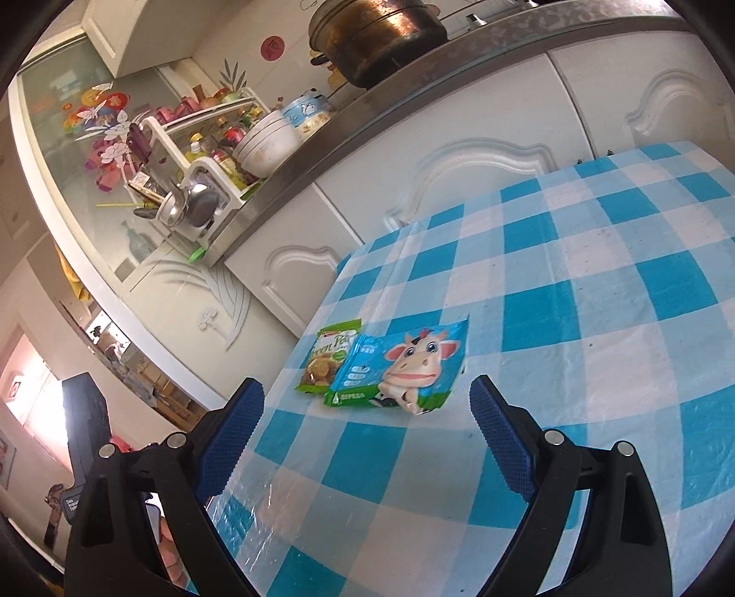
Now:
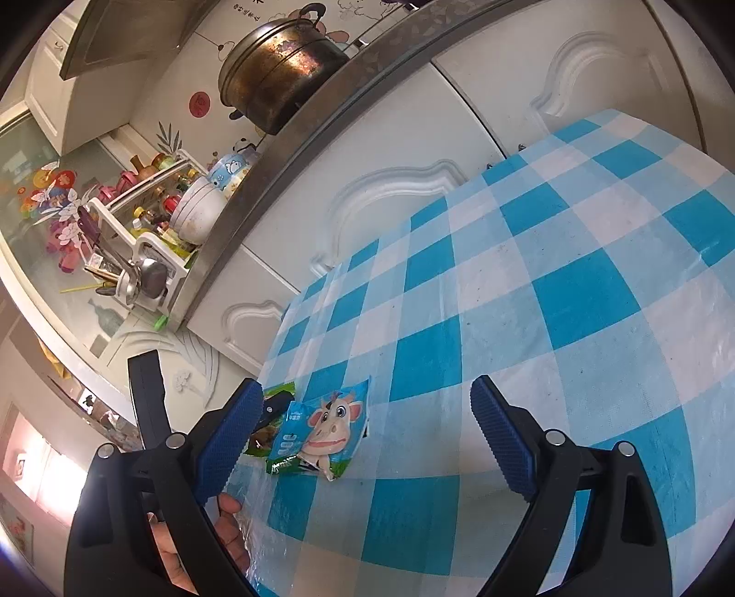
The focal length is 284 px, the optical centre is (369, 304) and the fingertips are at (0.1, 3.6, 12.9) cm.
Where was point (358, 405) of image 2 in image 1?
[452, 343]
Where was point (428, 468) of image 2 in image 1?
[553, 414]
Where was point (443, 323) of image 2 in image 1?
[555, 285]
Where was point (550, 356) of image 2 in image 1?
[656, 325]
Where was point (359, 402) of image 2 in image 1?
[454, 341]
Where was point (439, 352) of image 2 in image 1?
[554, 310]
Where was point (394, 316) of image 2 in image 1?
[497, 273]
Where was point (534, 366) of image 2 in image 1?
[644, 331]
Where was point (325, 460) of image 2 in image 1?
[413, 392]
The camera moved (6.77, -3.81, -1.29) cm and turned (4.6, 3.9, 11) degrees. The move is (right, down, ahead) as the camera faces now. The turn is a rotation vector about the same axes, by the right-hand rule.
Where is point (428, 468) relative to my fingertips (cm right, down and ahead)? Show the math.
In image 1: (553, 414)
Lens distortion: too large to triangulate
Estimated depth ≈ 13.2 cm
Right of the camera ≈ 3.2 cm
Down from the camera ≈ 8.9 cm
From the fingertips = (right, down, depth) - fingertips = (3.2, 8.9, 13.2) - (0.1, 3.6, 12.9) = (3.1, 5.3, 0.3) cm
Is that point where the fingertips would close? no
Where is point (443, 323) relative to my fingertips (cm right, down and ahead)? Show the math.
In image 1: (555, 285)
Lens distortion: too large to triangulate
Estimated depth ≈ 20.0 cm
Right of the camera ≈ 5.4 cm
Down from the camera ≈ 1.4 cm
From the fingertips = (right, down, depth) - fingertips = (5.4, 1.4, 20.0) - (0.1, 3.6, 12.9) = (5.3, -2.2, 7.1) cm
Is that point where the fingertips would close? no
